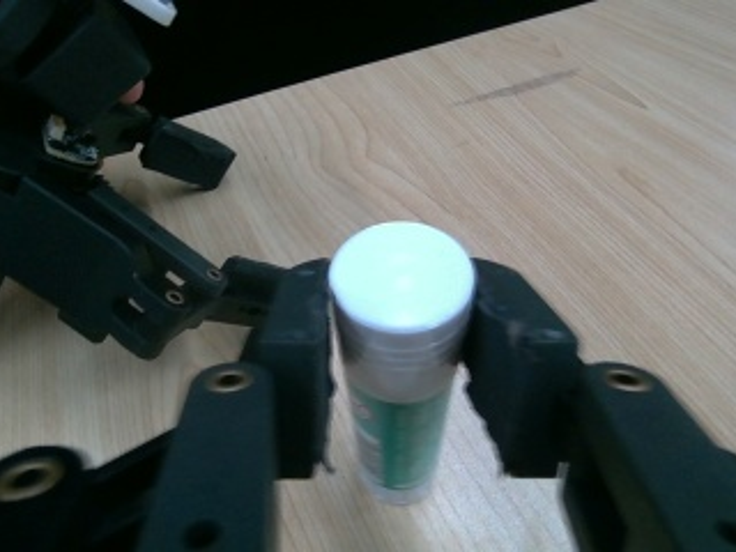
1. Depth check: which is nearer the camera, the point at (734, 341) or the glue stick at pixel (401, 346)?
the glue stick at pixel (401, 346)
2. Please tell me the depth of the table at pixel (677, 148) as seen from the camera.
26.2 centimeters
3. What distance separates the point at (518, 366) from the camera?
7.4 centimeters
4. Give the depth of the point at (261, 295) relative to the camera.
16.9 centimeters
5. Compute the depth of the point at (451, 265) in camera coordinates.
8.7 centimeters
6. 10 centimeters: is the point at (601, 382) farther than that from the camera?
no
